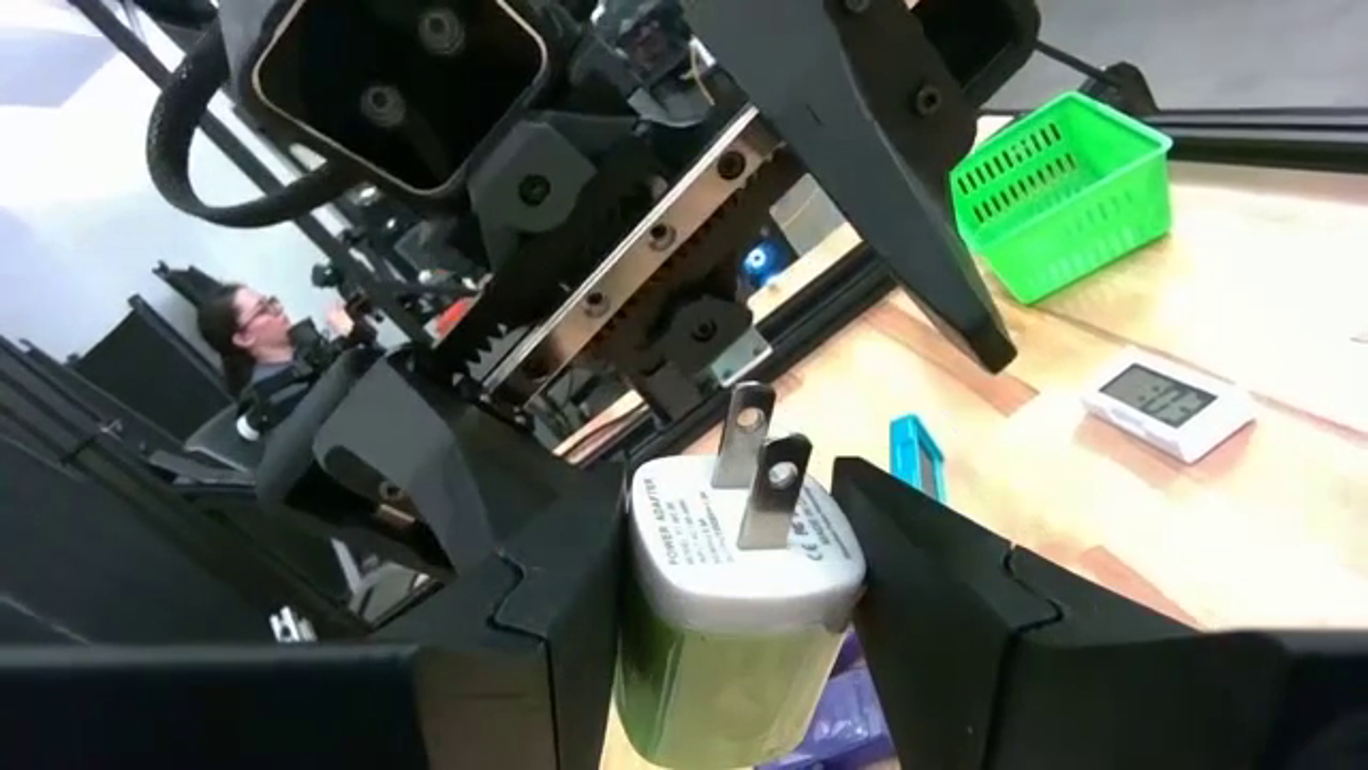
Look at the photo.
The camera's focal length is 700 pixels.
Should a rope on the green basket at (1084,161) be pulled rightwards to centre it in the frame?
no
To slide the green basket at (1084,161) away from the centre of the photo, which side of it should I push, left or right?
left
